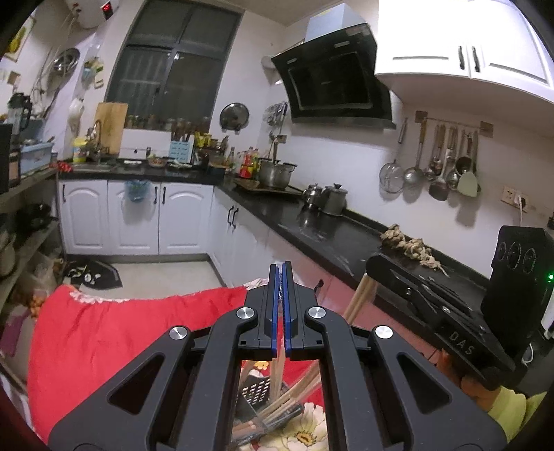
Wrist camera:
Depth estimate for the chopstick @ (x=277, y=375), please. Answer in inches. Number only. -> 10.0
Give an estimate of the distance between the chopstick @ (x=277, y=375) and point (x=150, y=302). Answer in inches. Number only. -> 15.5
is point (x=206, y=255) further away than 100 in from cam -> no
How far is point (x=206, y=255) to the red floral cloth @ (x=113, y=332) (inches)? Number only. -> 56.3
Given point (x=150, y=318) and the red floral cloth @ (x=113, y=332), return the one closer to the camera. -> red floral cloth @ (x=113, y=332)
Let me know the depth of point (x=150, y=302). Answer in inches. Number only. -> 18.2
how far away is point (x=123, y=232) from the camera in this shot
Answer in inches. Number only. -> 50.2
I'd like the distance from the camera to point (x=199, y=207). Answer in inches. Number only. -> 60.7
